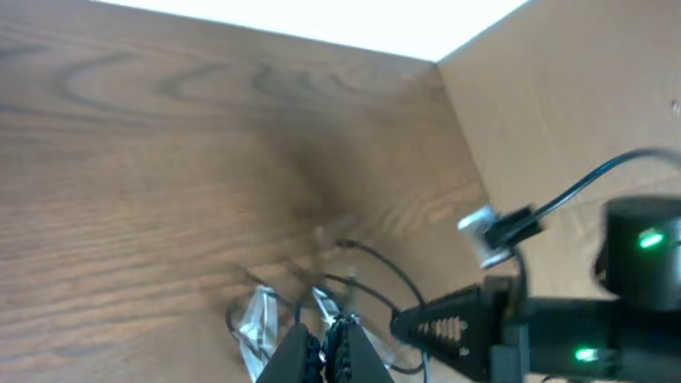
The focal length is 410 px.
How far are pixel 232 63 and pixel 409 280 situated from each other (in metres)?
0.41

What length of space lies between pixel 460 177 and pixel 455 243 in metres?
0.17

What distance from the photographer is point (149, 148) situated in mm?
419

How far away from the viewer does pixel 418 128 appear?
827 mm

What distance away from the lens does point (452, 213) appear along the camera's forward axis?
0.80 m

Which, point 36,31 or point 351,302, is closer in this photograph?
point 36,31

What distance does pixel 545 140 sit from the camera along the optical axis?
83.9 centimetres

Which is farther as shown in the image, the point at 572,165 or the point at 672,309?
the point at 572,165

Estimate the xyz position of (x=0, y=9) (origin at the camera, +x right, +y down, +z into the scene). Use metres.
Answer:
(-0.312, -0.167, 0.365)

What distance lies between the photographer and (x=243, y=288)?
43.8cm

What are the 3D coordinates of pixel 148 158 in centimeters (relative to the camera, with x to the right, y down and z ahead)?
(-19.9, -3.4, 41.4)

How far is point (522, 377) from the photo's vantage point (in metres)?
0.26

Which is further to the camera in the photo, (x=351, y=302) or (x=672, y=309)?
(x=351, y=302)

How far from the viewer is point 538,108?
0.84 metres

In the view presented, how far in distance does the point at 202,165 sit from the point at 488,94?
682 millimetres

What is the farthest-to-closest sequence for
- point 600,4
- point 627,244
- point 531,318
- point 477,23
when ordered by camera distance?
point 477,23 > point 600,4 > point 531,318 > point 627,244

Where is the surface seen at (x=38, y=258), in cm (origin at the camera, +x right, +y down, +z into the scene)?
(-24.7, 5.5, 32.0)

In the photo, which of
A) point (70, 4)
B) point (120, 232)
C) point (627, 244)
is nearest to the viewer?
point (627, 244)

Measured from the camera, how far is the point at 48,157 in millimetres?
350

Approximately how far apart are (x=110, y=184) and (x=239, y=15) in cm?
30.5

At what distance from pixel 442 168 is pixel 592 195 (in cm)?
29.1

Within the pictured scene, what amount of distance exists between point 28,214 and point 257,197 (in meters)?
0.23

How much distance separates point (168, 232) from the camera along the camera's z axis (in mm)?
402
